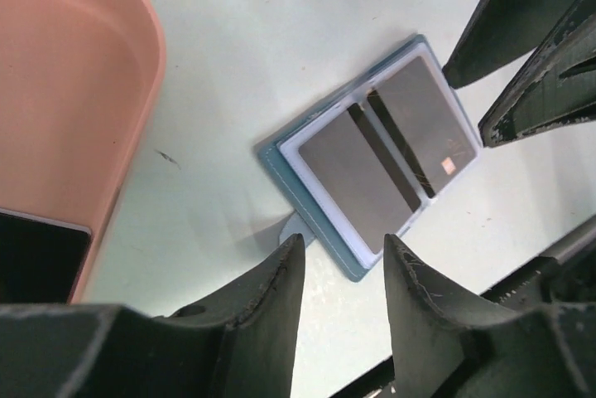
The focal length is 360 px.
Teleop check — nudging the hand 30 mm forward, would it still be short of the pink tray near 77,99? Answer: Yes.
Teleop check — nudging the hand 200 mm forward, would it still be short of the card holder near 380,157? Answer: No.
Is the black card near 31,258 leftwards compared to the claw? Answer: Yes.
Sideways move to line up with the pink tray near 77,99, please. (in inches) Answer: 4.8 in left.
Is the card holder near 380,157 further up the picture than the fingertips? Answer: Yes.
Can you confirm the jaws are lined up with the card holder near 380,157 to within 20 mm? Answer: No.
